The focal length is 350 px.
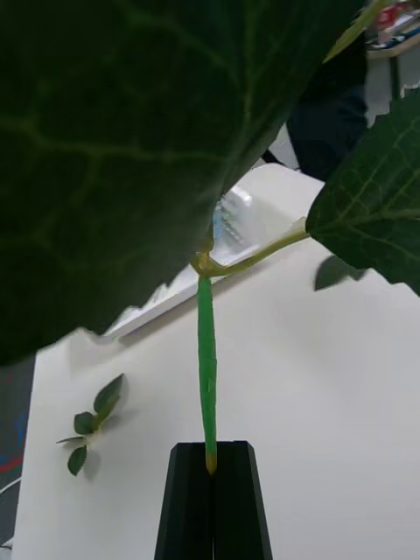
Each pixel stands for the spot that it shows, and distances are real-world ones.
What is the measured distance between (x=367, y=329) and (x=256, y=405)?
0.174m

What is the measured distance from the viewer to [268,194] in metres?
0.823

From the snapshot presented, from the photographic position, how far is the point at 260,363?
0.472 m

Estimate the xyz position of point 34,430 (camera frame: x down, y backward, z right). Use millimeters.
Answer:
(240, -545, -273)

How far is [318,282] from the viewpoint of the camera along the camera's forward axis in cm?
53.7

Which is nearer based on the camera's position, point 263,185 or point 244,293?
point 244,293

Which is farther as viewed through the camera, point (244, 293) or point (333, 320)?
point (244, 293)

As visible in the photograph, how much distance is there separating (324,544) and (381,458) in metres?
0.095

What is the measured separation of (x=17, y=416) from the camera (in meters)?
1.661

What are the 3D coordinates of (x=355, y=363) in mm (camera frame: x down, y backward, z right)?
(100, -417, 183)

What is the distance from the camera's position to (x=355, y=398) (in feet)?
1.265

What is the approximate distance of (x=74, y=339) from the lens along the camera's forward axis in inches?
27.41

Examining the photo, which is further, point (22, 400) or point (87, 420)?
point (22, 400)

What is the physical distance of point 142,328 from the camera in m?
0.633

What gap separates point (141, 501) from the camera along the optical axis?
0.393 m

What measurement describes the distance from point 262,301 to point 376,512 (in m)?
0.317

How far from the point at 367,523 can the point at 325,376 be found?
6.06 inches
